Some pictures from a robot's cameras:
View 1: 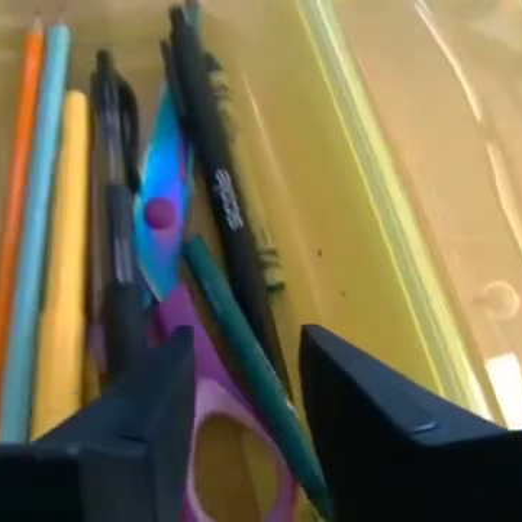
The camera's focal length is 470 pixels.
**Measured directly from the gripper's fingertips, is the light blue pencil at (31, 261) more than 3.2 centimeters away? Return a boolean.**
True

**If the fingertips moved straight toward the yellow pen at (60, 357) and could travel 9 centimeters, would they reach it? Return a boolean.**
True

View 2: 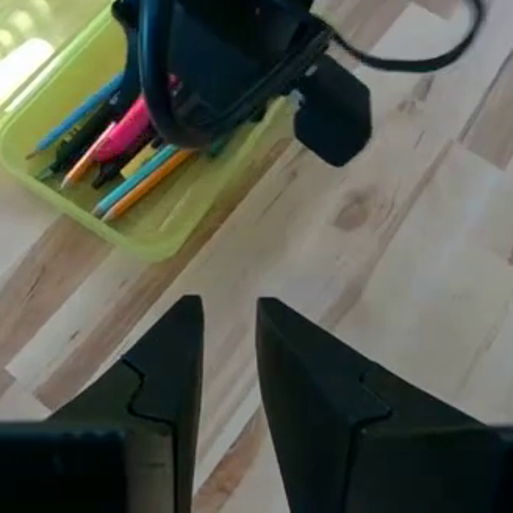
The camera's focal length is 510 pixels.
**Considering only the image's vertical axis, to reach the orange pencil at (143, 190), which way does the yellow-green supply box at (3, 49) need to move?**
Down.

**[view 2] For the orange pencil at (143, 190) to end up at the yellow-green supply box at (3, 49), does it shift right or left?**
Left.

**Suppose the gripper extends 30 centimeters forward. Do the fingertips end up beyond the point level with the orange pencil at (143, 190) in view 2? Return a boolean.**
True

